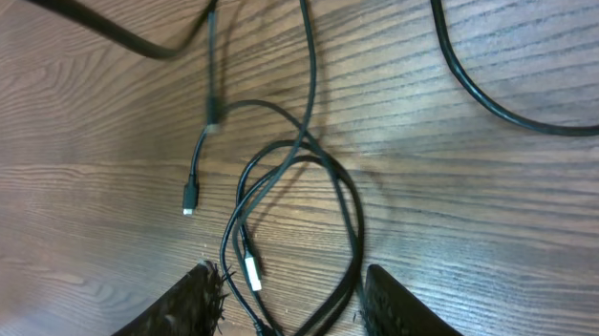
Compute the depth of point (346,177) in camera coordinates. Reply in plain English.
Roughly 21.9 cm from the viewpoint.
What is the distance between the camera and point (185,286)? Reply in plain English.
Around 7.4 cm.
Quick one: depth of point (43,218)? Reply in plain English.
Around 44.9 cm.
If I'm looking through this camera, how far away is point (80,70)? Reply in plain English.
Roughly 34.4 cm.
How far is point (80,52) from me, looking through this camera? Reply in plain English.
Somewhere near 33.8 cm.
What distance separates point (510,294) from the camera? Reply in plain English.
About 18.4 cm.
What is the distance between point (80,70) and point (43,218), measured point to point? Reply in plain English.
About 25.0 cm, straight-line.
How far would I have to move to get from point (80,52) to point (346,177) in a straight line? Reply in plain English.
Roughly 33.0 cm in a straight line.
